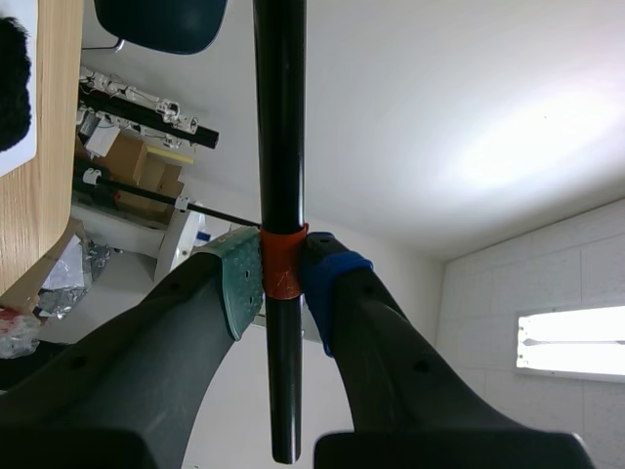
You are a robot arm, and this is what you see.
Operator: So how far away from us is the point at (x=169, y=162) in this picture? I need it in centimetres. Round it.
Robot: 232
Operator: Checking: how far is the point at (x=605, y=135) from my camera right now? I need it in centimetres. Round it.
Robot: 143
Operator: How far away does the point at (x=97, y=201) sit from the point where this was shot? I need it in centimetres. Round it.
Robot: 214
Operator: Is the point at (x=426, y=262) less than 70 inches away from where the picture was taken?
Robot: No.
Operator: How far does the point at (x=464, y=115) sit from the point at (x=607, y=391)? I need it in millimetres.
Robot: 1259
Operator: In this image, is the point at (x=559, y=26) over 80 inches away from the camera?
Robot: No.
